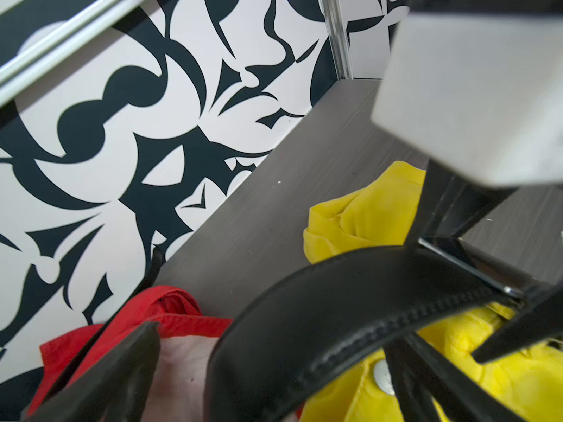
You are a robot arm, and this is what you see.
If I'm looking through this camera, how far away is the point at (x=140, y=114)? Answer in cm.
45.0 cm
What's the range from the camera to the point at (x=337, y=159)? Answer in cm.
54.8 cm
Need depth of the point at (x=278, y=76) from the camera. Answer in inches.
24.6 in
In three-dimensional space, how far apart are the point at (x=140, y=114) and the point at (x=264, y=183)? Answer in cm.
30.4 cm
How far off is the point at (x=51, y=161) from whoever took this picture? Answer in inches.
15.2 in
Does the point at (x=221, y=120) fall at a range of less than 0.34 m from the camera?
no
